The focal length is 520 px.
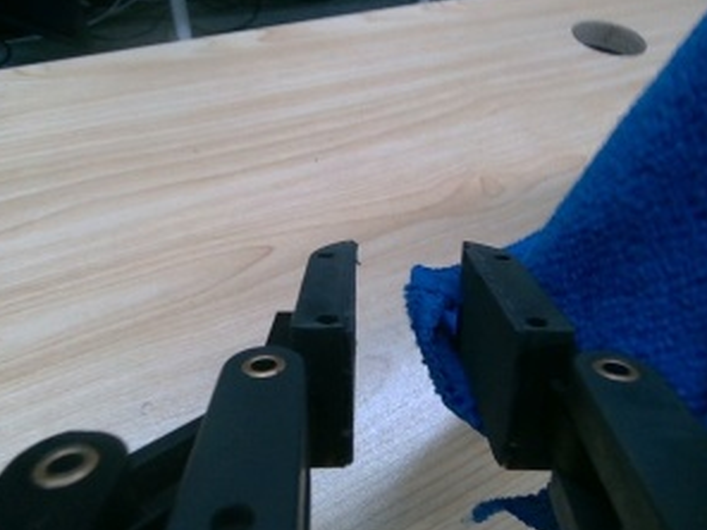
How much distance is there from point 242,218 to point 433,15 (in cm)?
22.6

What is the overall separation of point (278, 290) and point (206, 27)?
5.438 feet

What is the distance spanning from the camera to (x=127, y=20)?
1.607m

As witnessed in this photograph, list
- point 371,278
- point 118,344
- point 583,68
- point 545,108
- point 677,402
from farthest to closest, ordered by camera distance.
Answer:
point 583,68 > point 545,108 > point 371,278 > point 118,344 > point 677,402

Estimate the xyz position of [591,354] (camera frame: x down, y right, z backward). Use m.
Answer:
(0.012, 0.033, -0.071)

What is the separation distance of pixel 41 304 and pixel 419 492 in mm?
143

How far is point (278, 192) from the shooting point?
227 millimetres

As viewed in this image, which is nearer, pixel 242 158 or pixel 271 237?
pixel 271 237

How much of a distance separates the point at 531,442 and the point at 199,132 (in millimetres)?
220

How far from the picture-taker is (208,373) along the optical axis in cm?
16.9

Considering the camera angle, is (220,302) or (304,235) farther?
(304,235)

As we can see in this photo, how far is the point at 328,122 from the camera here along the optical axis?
0.861 ft

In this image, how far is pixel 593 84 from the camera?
304 mm

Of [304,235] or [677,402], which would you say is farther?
[304,235]

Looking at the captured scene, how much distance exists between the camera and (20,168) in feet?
0.747

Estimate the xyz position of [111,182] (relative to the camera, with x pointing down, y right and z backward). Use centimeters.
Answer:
(-3.6, -10.5, -22.5)

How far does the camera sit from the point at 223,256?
20.2 centimetres

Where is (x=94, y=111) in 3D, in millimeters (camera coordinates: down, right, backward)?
(-77, -129, -257)

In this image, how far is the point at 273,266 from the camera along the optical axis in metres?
0.200

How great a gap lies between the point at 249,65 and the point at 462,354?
0.246 meters

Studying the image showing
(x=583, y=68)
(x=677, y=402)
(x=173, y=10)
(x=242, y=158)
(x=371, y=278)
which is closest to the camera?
(x=677, y=402)

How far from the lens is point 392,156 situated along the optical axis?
0.816ft

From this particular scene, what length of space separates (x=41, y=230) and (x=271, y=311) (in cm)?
10.0
